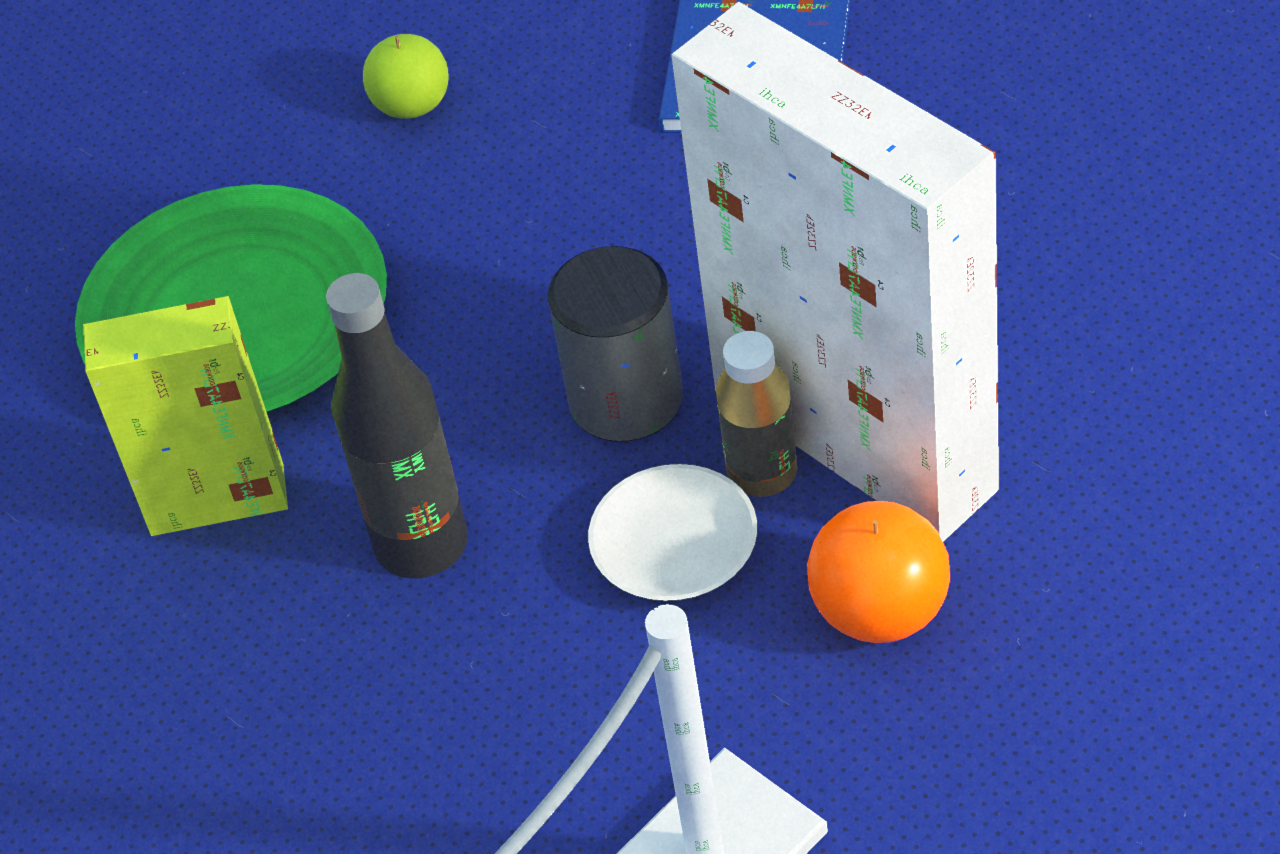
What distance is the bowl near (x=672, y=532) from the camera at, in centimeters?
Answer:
174 centimetres
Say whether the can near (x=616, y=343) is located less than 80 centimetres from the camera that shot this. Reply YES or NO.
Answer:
NO
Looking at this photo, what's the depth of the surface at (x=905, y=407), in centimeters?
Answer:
164 centimetres
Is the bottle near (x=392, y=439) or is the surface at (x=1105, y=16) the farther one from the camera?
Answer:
the surface at (x=1105, y=16)
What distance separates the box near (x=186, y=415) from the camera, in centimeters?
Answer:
170 centimetres
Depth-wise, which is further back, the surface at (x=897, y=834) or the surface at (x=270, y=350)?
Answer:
the surface at (x=270, y=350)
